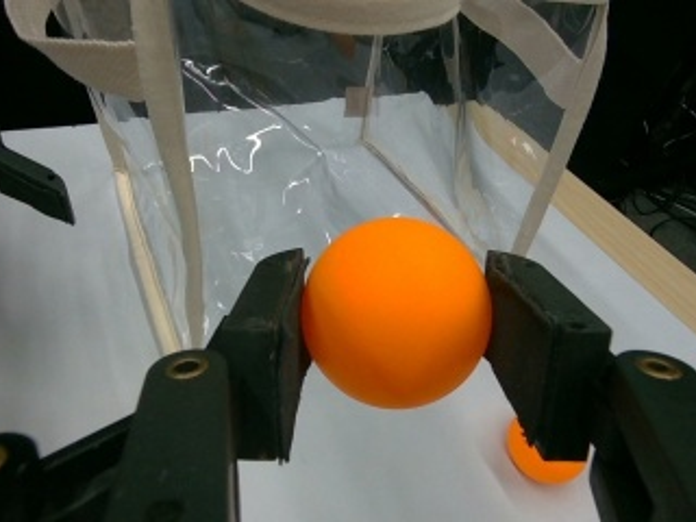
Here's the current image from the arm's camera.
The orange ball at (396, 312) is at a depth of 7 cm.
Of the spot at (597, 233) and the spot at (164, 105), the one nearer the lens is the spot at (164, 105).
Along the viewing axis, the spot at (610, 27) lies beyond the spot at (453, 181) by 81 cm.
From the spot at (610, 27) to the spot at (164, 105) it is 146 cm.
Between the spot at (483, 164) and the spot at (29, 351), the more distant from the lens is the spot at (483, 164).
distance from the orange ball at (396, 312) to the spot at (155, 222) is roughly 30 cm
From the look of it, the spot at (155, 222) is 34 cm from the camera.
